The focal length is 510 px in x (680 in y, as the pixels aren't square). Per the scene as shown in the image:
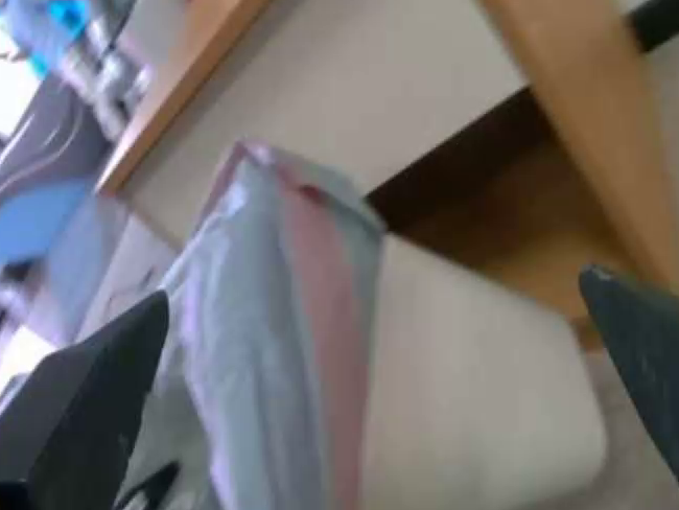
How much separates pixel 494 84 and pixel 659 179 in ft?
0.88

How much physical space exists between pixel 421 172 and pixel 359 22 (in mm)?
442

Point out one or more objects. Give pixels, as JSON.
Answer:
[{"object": "trash can", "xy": [471, 386]}]

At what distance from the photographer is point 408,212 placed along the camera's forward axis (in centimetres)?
76.5

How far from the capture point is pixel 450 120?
401mm

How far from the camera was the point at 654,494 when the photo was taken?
1.472 ft

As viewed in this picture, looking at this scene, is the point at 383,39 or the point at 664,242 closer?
the point at 383,39

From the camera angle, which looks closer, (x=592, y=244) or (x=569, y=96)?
(x=569, y=96)

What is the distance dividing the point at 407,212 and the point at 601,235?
302 millimetres

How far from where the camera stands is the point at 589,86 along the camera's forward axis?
421mm

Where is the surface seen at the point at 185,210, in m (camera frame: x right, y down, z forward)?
(-0.157, -0.034, 0.517)

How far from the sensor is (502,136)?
0.68 metres

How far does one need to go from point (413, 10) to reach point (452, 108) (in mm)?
73

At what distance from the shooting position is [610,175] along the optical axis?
0.40 metres

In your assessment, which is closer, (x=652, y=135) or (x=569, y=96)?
(x=569, y=96)

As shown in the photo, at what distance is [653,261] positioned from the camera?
0.44m

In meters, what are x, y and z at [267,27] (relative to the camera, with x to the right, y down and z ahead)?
(-0.052, -0.124, 0.367)

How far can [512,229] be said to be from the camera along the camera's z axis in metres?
0.60
